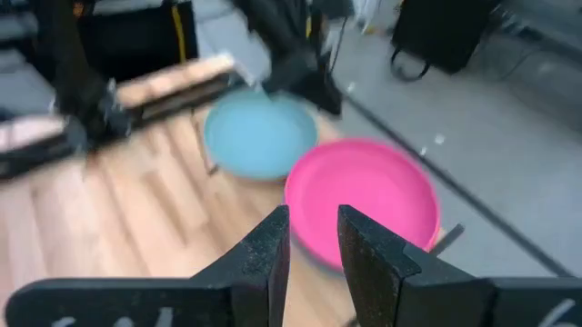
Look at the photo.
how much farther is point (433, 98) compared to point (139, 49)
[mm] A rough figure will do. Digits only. 934
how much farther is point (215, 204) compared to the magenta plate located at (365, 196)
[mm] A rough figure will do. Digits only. 182
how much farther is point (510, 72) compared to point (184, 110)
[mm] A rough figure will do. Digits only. 1832
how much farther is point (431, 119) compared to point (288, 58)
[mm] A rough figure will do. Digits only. 1832
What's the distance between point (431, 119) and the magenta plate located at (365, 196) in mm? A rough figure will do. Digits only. 2013
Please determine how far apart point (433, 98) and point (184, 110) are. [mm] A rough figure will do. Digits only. 2126
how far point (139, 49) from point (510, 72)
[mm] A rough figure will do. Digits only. 2945
